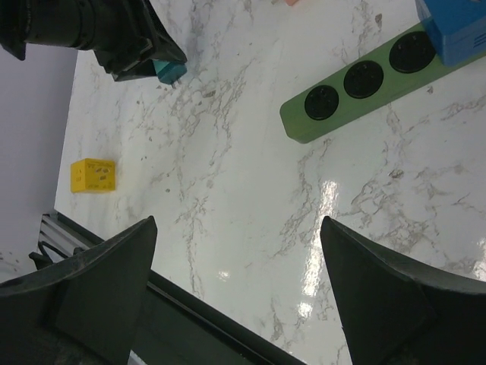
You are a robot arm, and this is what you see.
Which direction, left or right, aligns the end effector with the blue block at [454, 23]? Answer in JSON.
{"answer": "right"}
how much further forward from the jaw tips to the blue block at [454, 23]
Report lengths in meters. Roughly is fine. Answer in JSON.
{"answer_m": 0.12}
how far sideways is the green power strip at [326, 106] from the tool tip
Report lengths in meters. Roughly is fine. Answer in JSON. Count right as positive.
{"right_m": 0.09}
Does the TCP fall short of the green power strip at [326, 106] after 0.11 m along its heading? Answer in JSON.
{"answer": true}
